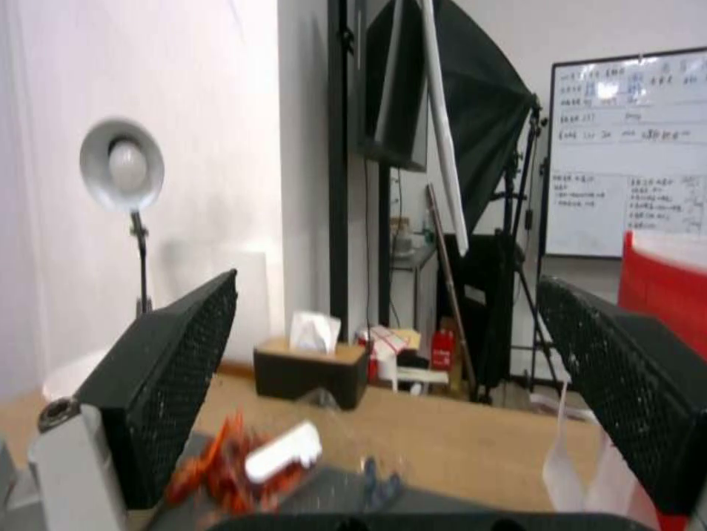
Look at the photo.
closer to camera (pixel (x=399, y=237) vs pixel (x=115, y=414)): pixel (x=115, y=414)
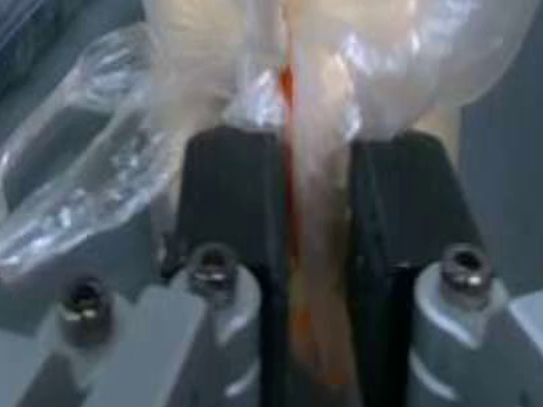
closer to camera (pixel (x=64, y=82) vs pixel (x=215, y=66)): pixel (x=215, y=66)
